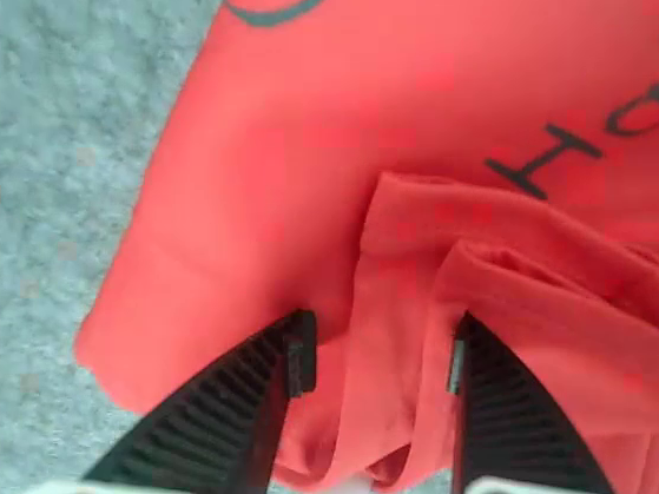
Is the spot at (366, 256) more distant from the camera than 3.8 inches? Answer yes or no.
yes

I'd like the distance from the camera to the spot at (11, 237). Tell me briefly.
Estimated at 5.6 inches.

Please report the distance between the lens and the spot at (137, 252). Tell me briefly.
About 5.3 inches.

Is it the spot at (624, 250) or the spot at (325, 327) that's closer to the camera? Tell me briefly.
Looks like the spot at (624, 250).

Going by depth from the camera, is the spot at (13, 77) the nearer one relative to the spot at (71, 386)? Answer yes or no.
yes

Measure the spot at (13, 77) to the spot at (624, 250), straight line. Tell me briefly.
Somewhere around 5.5 inches.

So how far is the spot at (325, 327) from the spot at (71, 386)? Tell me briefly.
About 3.5 inches, straight-line.

